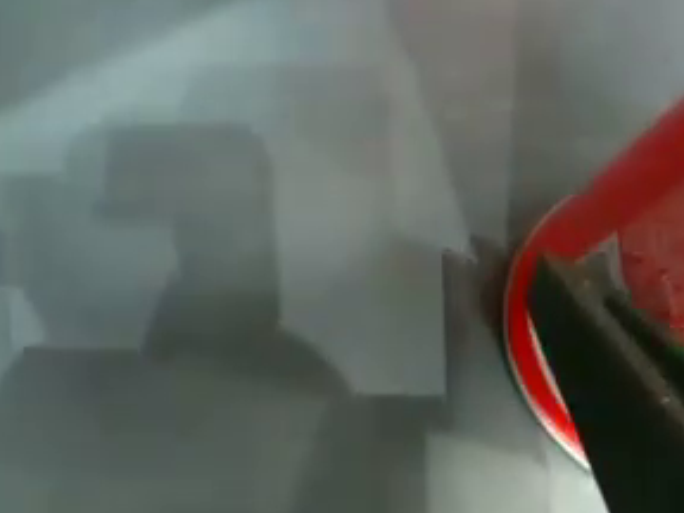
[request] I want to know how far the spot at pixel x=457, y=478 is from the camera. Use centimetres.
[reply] 15.8 cm
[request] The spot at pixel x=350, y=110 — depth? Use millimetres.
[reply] 186 mm
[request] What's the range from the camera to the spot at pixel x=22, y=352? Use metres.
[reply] 0.154 m
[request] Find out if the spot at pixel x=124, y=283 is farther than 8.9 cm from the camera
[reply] Yes
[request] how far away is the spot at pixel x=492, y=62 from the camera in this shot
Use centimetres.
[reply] 19.5 cm
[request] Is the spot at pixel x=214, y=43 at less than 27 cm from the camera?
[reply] Yes
